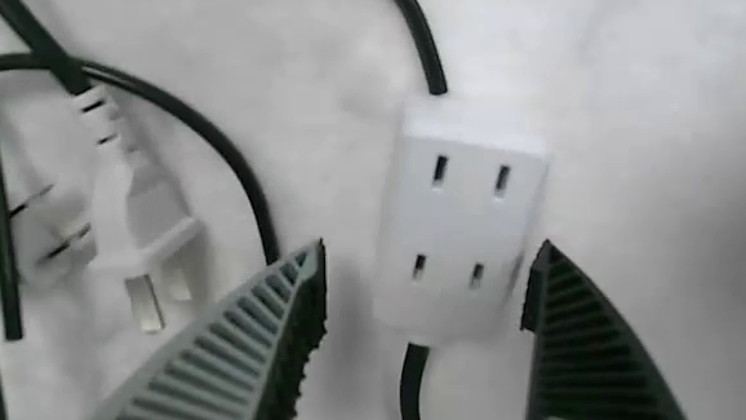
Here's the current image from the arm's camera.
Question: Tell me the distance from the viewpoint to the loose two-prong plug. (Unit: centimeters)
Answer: About 12.9 cm.

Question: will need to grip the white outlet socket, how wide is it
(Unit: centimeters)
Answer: About 3.3 cm.

